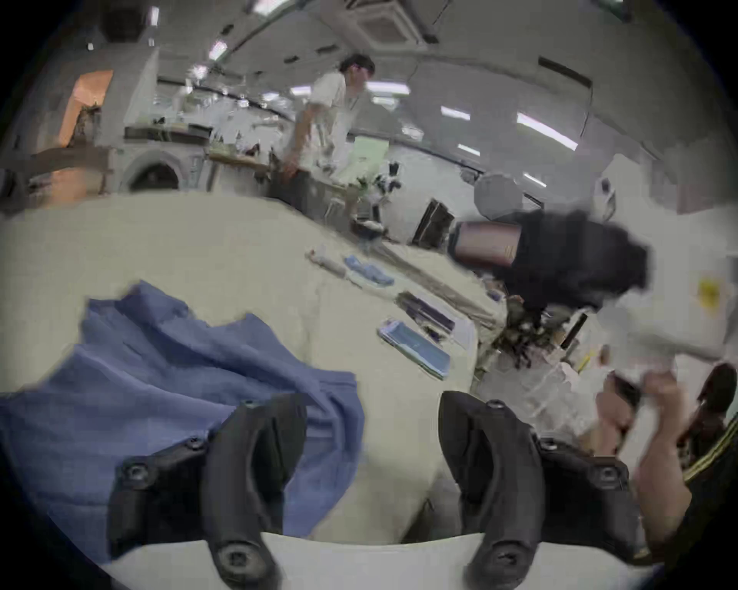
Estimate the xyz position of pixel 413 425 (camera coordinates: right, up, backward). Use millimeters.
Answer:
(59, -175, -258)

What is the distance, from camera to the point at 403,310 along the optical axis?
0.534 meters

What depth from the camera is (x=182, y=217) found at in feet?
1.417

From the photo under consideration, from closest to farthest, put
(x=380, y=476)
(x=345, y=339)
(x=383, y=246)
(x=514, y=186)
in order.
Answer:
(x=380, y=476) < (x=345, y=339) < (x=383, y=246) < (x=514, y=186)

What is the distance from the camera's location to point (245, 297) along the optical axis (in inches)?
12.66

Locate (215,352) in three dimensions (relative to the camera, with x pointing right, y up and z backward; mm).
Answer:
(-160, -59, -187)

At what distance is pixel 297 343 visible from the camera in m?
0.297

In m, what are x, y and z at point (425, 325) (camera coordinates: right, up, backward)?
(0.132, -0.069, -0.497)

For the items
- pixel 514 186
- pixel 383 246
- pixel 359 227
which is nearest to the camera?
pixel 383 246

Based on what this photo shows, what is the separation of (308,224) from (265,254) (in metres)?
0.441

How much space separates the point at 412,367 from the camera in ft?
1.202

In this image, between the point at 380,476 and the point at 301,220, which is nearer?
the point at 380,476

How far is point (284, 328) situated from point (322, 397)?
138 millimetres

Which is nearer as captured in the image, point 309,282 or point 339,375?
point 339,375

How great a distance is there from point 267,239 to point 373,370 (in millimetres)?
454

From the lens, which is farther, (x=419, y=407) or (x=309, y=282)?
(x=309, y=282)

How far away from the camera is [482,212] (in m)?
2.896

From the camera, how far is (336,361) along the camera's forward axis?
30.4 centimetres

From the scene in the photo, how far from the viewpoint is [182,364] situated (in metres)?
0.166

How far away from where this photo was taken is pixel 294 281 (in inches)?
17.02

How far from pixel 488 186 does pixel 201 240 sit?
3.463 m

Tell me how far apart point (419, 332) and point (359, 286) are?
18.9 centimetres

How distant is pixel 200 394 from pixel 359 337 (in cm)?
26.5
